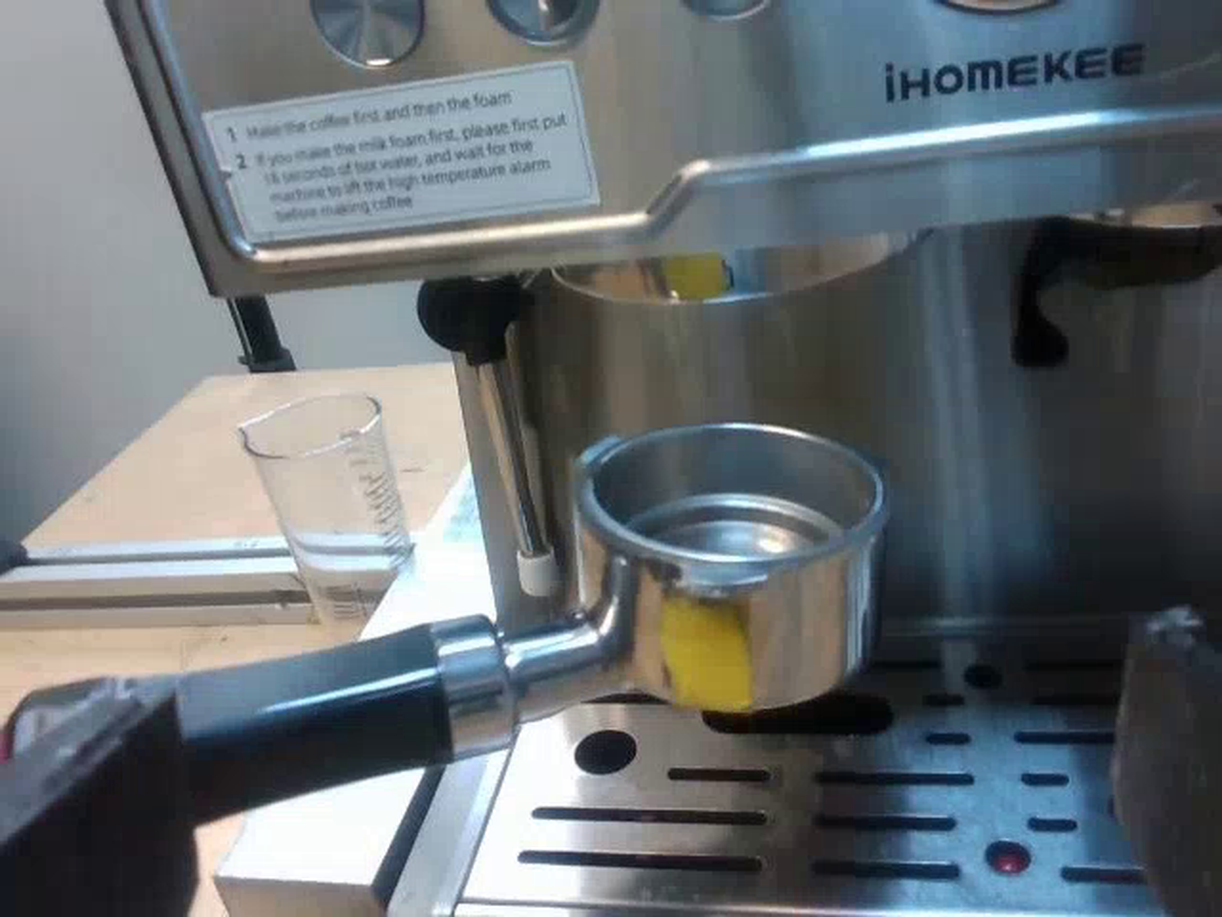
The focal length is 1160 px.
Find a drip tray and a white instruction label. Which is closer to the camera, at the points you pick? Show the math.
Drip tray: pixel (940, 788), depth ~ 31.8 cm
White instruction label: pixel (485, 144), depth ~ 20.8 cm
Depths: 20.8 < 31.8
Closer to the camera: white instruction label
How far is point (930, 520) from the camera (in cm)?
35.9
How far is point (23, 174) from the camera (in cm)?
123.1
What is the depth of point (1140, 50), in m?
0.18
